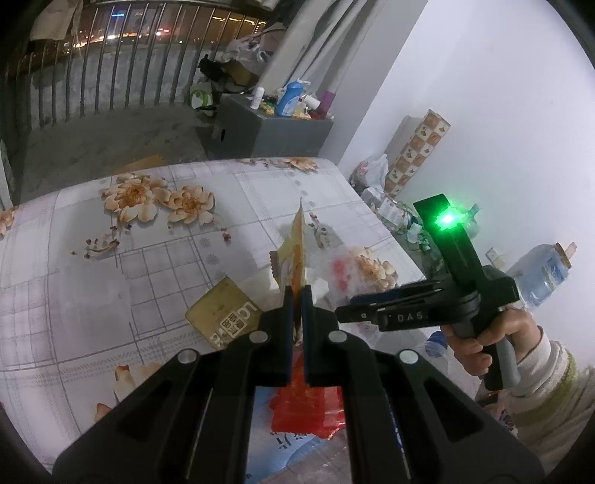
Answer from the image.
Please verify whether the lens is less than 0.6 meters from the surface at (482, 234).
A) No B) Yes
A
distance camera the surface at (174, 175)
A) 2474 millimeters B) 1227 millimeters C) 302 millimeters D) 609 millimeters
C
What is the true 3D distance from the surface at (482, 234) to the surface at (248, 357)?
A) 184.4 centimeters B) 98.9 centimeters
A
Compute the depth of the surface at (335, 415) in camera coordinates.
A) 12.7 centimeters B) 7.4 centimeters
A
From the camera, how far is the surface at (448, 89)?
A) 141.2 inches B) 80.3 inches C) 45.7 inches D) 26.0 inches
C
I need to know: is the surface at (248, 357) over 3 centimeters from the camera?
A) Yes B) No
A
